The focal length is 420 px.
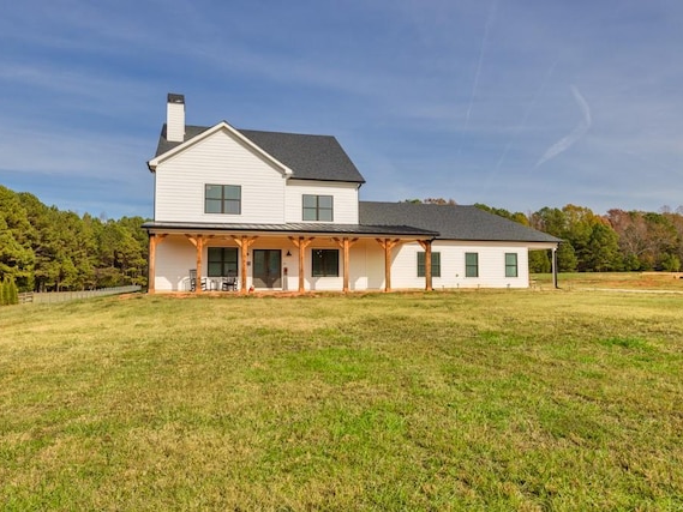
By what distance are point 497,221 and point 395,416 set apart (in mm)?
22774

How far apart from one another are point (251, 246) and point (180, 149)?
17.3ft

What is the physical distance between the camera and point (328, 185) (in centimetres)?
2106

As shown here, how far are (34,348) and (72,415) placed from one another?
14.0 feet

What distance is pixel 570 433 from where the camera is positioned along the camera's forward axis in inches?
141

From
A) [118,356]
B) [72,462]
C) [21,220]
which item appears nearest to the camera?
[72,462]

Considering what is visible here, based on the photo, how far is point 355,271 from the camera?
21238 millimetres

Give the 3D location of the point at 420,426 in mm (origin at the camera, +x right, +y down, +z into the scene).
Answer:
(701, 1508, 3732)

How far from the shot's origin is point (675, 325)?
905cm

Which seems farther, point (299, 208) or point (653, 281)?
point (653, 281)

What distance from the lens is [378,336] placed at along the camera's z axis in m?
8.10

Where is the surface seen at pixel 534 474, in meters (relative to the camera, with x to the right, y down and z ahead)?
(1.32, 1.50, 2.89)

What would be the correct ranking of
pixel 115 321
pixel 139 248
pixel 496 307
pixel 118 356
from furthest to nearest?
1. pixel 139 248
2. pixel 496 307
3. pixel 115 321
4. pixel 118 356

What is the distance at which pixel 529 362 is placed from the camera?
19.6ft

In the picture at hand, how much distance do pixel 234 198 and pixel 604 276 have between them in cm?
3319

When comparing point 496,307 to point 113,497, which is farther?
point 496,307

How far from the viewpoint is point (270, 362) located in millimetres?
6043

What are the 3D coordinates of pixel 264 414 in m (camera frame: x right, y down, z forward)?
(-0.74, 1.52, 4.03)

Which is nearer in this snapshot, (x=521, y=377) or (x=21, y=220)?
(x=521, y=377)

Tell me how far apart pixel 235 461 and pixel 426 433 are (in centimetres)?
157

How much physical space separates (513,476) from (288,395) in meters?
2.46

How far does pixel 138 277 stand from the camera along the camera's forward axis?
5994 centimetres

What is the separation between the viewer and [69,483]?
2834 millimetres
